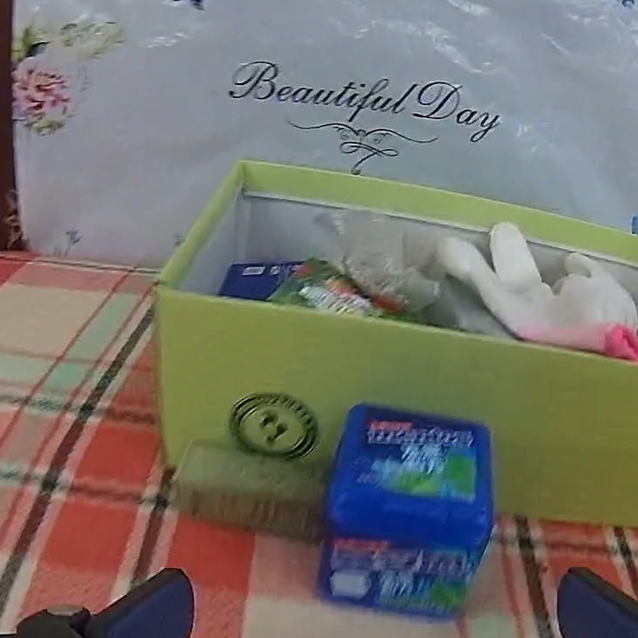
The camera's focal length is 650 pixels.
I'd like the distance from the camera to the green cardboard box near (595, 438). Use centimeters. 24.9 cm
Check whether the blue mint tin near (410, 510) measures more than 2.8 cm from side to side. yes
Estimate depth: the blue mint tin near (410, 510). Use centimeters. 19.8 cm
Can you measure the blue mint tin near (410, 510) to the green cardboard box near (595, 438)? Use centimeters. 9.4 cm
